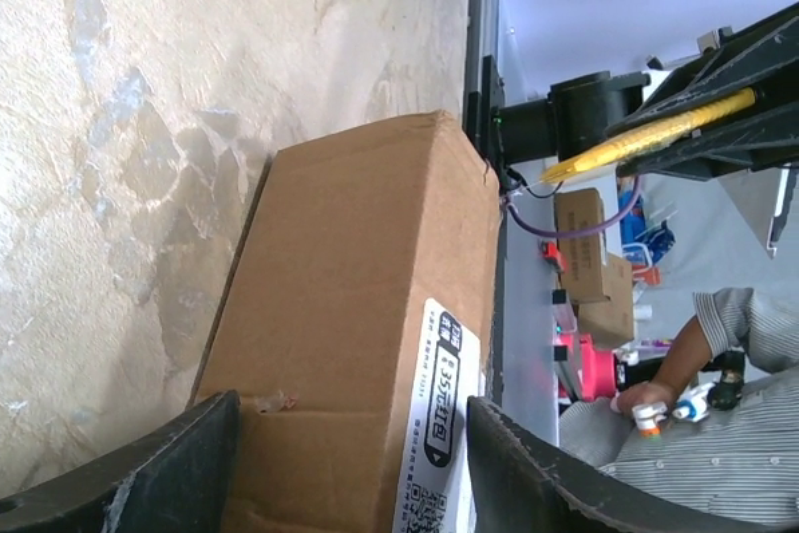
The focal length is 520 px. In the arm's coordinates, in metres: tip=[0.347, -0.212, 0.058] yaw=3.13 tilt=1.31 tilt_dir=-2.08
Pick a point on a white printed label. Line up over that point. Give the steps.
White printed label: at (434, 510)
Where the gripper would land: (350, 406)
Error right in the image ≈ -0.001 m
Error up in the image ≈ -0.026 m
Image right, in the arm's axes = (cos(yaw), sin(yaw)) = (cos(3.13), sin(3.13)) = (-1.000, 0.012)
Image up, in the arm's axes = (-sin(yaw), cos(yaw)) = (-0.012, -1.000)
Move = error right * image right + error up * image up = -0.001 * (-1.000, 0.012) + (-0.026) * (-0.012, -1.000) = (0.001, 0.026) m
Goal = tip + move = (0.347, -0.212) + (0.001, 0.026) = (0.348, -0.186) m
Length of the move = sqrt(0.001^2 + 0.026^2) = 0.026 m
Lined up already (within 0.02 m)? 0.026 >= 0.02, so no
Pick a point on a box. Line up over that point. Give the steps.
Box: at (358, 315)
Where the gripper would land: (350, 406)
Error right in the image ≈ -0.008 m
Error up in the image ≈ 0.025 m
Image right, in the arm's axes = (cos(yaw), sin(yaw)) = (cos(3.13), sin(3.13)) = (-1.000, 0.012)
Image up, in the arm's axes = (-sin(yaw), cos(yaw)) = (-0.012, -1.000)
Move = error right * image right + error up * image up = -0.008 * (-1.000, 0.012) + 0.025 * (-0.012, -1.000) = (0.008, -0.025) m
Goal = tip + move = (0.347, -0.212) + (0.008, -0.025) = (0.355, -0.237) m
Length of the move = sqrt(0.008^2 + (-0.025)^2) = 0.026 m
Lined up already (within 0.02 m)? 0.026 >= 0.02, so no
